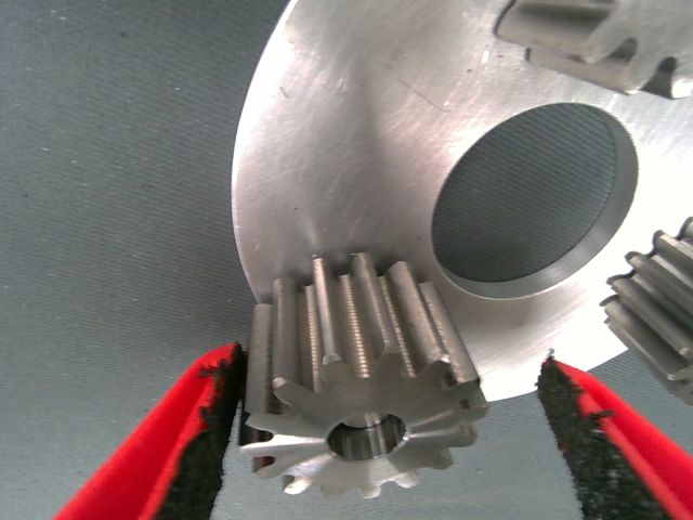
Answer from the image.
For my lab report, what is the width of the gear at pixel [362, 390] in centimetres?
4.4 cm

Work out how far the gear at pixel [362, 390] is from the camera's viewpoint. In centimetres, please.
7.5 cm

